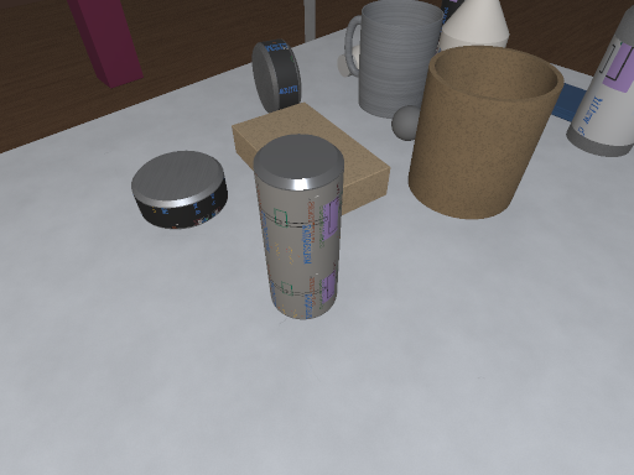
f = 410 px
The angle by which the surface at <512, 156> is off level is 89 degrees.
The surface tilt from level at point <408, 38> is 89 degrees.
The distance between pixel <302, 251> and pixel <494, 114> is 19 centimetres.
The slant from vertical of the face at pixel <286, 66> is 41 degrees.
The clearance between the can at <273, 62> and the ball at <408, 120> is 11 centimetres.
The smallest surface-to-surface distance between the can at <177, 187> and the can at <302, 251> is 10 centimetres.
